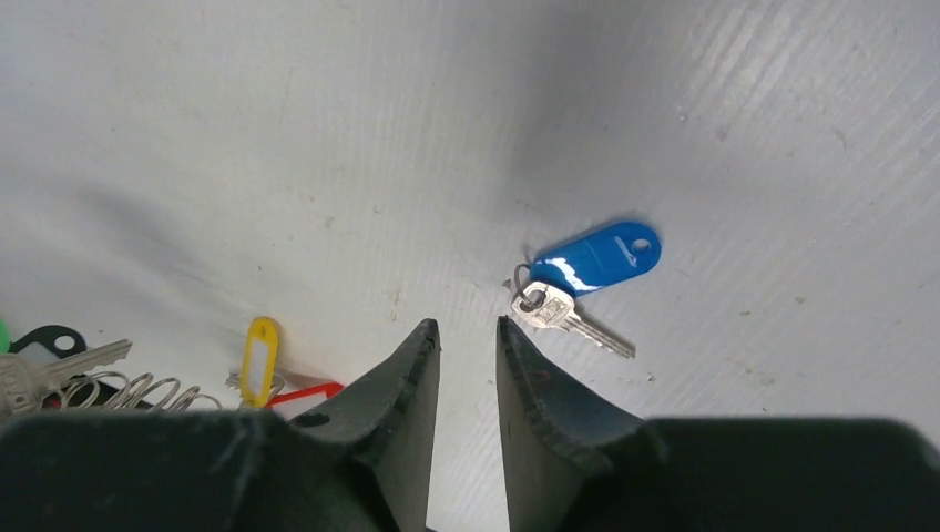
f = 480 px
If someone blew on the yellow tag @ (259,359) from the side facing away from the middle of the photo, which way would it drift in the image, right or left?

right

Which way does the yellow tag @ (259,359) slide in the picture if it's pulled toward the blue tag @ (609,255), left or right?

right

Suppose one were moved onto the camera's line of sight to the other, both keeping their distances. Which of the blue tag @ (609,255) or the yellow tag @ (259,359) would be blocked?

the yellow tag

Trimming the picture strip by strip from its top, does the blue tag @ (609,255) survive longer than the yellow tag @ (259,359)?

no

